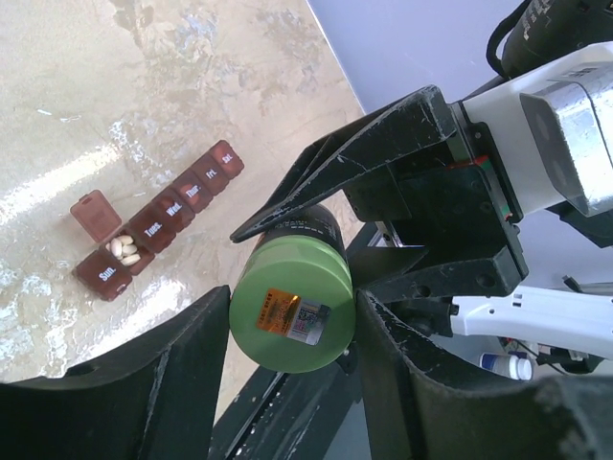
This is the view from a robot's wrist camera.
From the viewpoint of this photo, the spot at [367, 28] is 0.60 metres away.
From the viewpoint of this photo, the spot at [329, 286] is 0.14 metres away.
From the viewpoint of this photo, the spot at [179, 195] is 0.36 metres away.
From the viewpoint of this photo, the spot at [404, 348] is 0.09 metres away.
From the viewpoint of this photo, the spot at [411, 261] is 0.20 metres away.
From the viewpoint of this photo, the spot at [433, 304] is 0.44 metres away.
